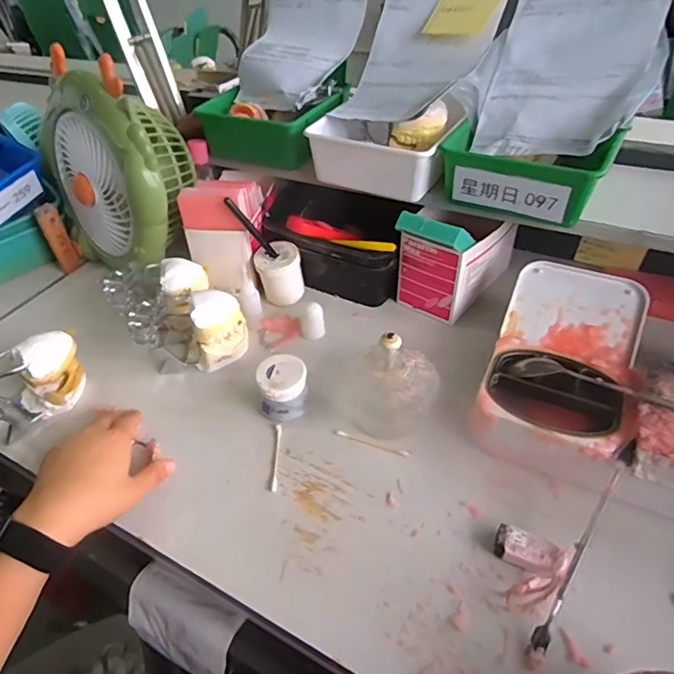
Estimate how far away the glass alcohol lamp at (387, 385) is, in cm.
48.8
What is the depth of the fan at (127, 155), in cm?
68.8
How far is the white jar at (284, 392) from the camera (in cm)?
52.8
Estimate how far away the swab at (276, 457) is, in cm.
49.3
